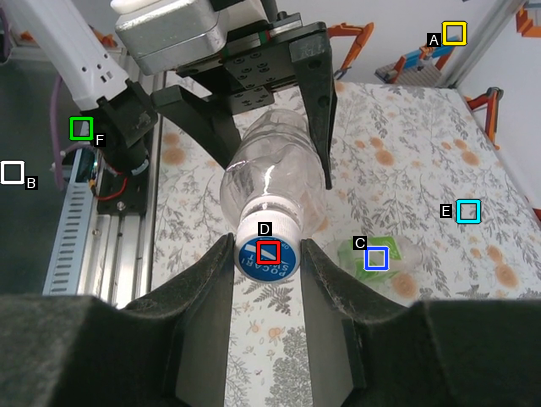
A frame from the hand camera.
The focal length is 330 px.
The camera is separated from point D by 12.2 centimeters.
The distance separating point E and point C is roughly 28.0 centimeters.
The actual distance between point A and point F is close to 83.8 centimeters.
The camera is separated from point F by 58.1 centimeters.
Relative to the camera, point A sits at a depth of 78.1 centimeters.
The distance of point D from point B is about 56.6 centimeters.
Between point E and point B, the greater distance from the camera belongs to point E.
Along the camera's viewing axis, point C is 46.9 centimeters out.
